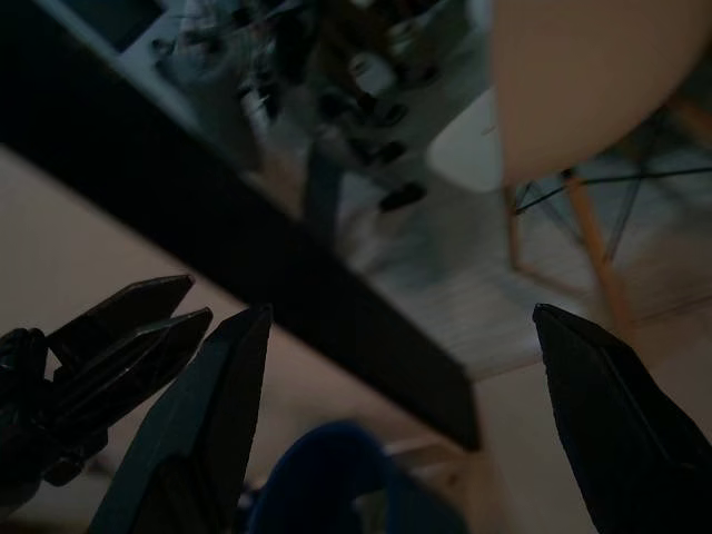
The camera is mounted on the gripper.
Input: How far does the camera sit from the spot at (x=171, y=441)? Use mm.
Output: 64 millimetres from the camera.
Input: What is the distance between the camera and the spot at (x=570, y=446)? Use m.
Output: It's roughly 0.089 metres from the lens.
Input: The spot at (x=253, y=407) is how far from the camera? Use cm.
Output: The camera is 9.2 centimetres from the spot at (x=253, y=407).
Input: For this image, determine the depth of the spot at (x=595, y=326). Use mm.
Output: Depth: 98 millimetres.
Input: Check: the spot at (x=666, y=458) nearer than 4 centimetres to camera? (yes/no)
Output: no
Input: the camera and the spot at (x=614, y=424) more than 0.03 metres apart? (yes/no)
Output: yes
